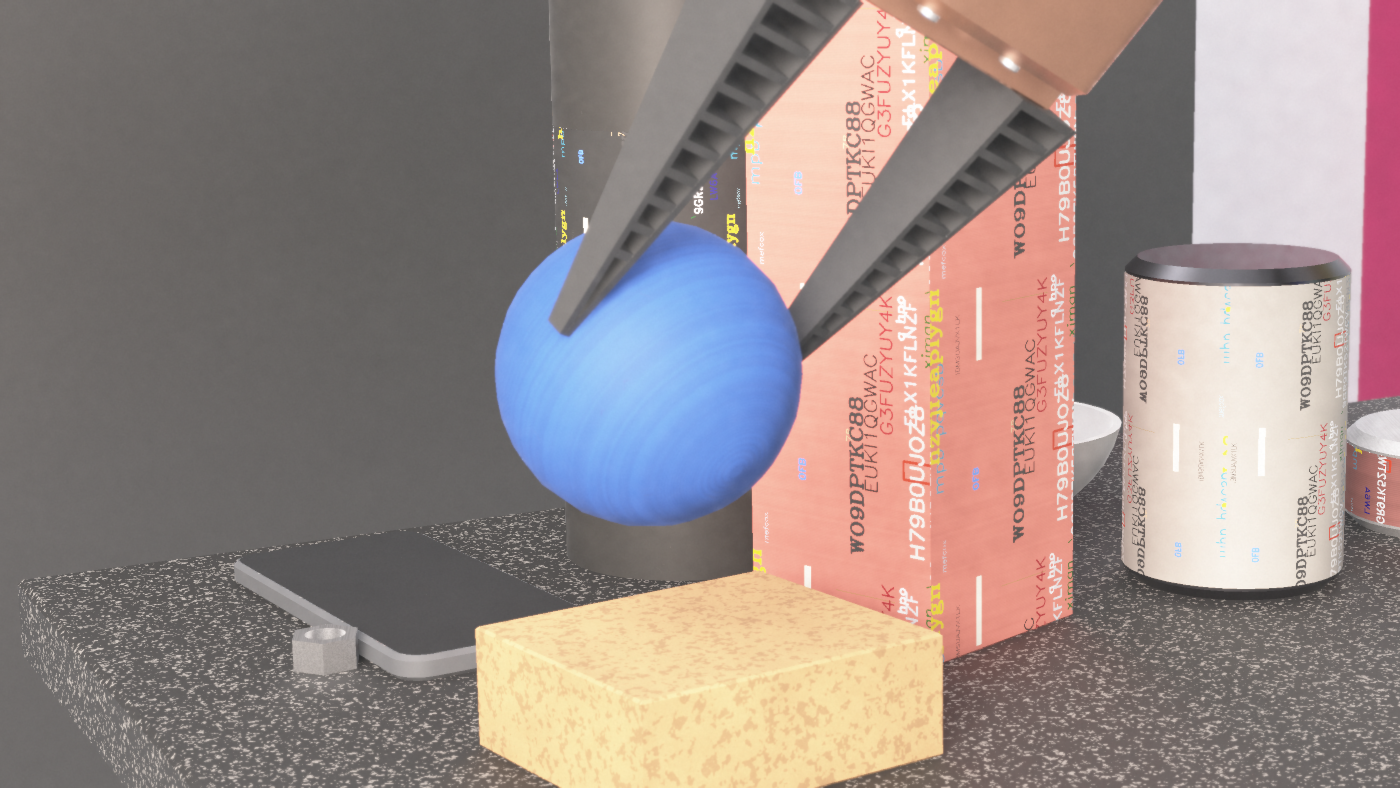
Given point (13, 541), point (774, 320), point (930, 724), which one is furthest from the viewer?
point (13, 541)

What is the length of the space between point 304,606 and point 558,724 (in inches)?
7.27

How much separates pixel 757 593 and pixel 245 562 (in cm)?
23.1

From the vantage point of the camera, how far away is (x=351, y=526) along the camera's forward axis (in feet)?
3.67

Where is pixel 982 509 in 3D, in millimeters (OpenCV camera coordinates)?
(87, 35, 744)

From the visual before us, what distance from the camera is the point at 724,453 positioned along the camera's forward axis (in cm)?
50.4

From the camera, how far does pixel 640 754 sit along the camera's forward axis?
60.1cm

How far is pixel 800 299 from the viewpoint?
54.9cm

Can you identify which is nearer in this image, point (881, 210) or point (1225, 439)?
point (881, 210)

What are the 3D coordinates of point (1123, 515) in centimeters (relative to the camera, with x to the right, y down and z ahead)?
(14.5, 4.1, 82.9)

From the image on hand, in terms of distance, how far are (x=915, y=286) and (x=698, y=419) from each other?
9.04 inches

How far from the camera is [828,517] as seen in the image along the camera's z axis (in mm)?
753

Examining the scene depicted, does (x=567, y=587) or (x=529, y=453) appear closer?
(x=529, y=453)

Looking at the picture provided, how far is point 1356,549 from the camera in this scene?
2.826 ft

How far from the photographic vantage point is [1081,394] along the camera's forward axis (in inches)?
50.73

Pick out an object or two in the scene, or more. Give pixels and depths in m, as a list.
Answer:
- phone [396, 597]: 0.796 m
- can [1235, 419]: 0.785 m

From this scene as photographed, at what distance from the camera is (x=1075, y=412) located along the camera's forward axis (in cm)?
95.0

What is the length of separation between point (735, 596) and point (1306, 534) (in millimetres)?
217
